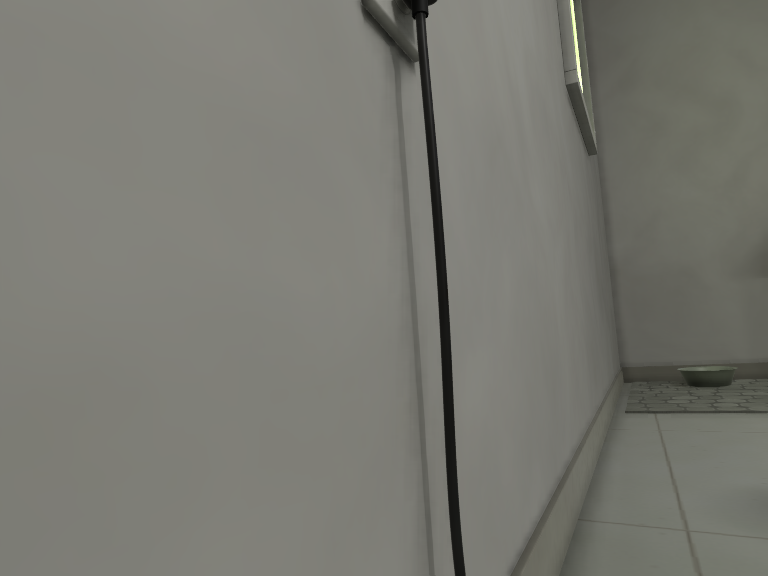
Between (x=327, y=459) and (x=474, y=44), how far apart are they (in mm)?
501

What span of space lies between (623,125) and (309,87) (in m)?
3.00

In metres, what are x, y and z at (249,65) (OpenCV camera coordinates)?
(-0.056, -0.092, 0.220)

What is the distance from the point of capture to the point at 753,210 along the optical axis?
2.57 meters

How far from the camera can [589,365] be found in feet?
4.45

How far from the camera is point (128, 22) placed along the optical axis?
167mm

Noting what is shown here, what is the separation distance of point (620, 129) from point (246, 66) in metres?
3.05

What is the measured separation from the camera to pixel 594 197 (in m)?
2.29

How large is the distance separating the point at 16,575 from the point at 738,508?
1.01 meters

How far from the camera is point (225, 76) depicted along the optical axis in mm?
206

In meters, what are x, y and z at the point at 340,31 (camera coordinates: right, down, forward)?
(-0.024, -0.143, 0.297)

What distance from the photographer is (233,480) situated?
18.7cm

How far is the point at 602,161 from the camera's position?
9.462 ft

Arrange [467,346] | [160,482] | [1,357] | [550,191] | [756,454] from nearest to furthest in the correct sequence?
[1,357] → [160,482] → [467,346] → [550,191] → [756,454]

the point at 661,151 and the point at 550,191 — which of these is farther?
the point at 661,151

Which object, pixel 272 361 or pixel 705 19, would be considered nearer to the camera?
pixel 272 361

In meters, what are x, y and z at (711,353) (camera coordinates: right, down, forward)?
(1.608, 0.322, 2.612)

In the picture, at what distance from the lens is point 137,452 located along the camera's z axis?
15.4 centimetres

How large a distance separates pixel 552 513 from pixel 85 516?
63.2 centimetres

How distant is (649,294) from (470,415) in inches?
104.38

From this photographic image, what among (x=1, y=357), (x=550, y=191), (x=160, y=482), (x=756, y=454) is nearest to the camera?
(x=1, y=357)

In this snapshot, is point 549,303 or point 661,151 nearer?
point 549,303

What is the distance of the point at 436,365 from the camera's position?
1.241 feet
